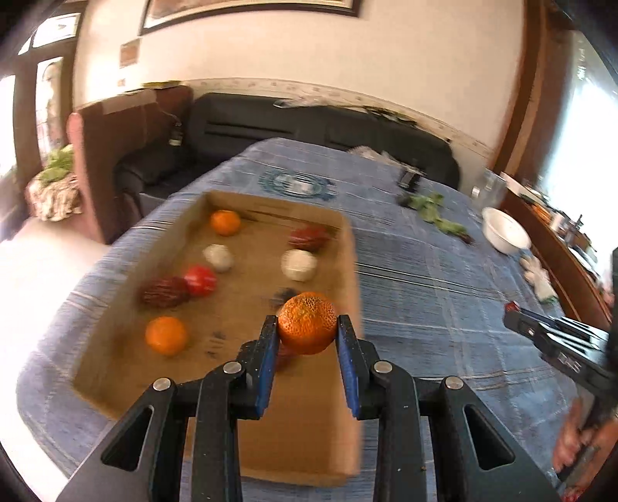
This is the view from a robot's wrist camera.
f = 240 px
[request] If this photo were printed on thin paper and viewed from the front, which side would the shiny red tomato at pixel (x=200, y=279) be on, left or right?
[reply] Left.
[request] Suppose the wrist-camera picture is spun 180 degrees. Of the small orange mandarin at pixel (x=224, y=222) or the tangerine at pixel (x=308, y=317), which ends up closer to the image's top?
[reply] The tangerine.
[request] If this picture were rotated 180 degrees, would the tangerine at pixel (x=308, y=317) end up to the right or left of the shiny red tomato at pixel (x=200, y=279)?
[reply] Left.
